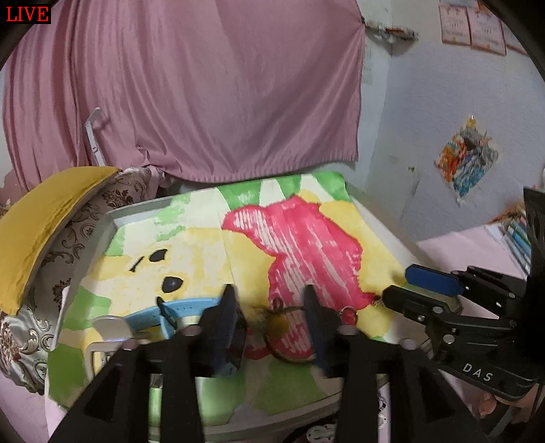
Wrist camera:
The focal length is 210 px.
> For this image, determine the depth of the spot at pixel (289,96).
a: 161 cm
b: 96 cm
b: 96 cm
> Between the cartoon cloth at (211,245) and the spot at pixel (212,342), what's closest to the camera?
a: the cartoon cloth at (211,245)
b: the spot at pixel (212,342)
b: the spot at pixel (212,342)
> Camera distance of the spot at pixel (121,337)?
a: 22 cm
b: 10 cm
b: 10 cm
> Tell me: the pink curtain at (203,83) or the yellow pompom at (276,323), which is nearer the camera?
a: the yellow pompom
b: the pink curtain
a: the yellow pompom
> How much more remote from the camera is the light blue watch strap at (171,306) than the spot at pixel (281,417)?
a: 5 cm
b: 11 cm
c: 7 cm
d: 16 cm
a: 5 cm
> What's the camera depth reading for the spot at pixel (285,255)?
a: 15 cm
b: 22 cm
b: 22 cm
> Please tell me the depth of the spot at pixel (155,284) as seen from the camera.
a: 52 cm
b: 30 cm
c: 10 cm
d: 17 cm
d: 17 cm
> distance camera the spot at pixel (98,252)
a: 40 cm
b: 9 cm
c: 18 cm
c: 18 cm
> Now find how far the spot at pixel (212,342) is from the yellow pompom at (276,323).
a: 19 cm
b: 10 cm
b: 10 cm
